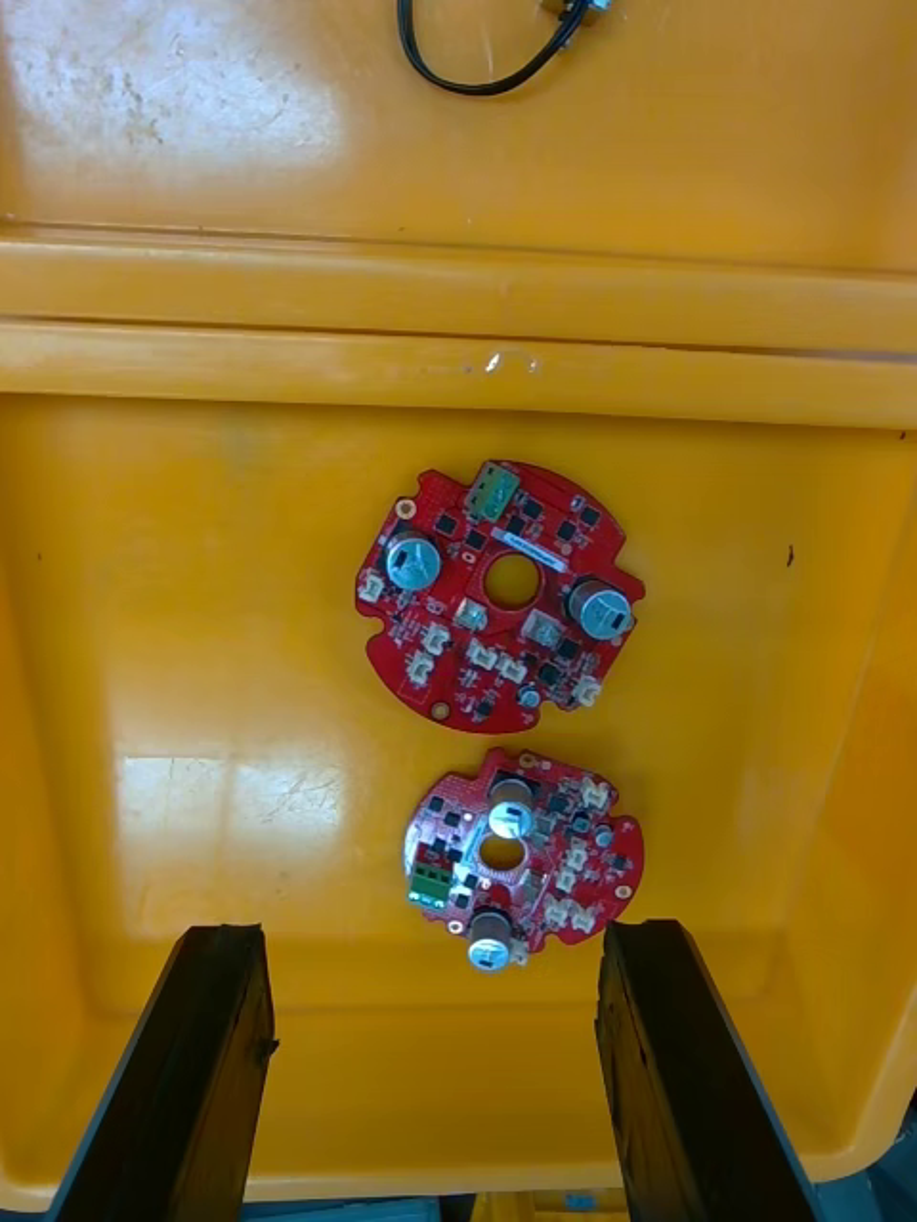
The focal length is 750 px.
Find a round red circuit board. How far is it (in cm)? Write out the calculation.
Position in the image: (440, 638)
Endpoints: (433, 719), (559, 476)
Apparent size = √((559 - 433)² + (719 - 476)²) = 274 px
Actual size ≈ 9.0 cm
Depth = focal length × actual size / apparent size = 750 × 9.0 / 274 = 24.6 cm
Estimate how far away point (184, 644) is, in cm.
25.6
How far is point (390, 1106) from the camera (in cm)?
29.7
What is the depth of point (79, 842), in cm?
28.7
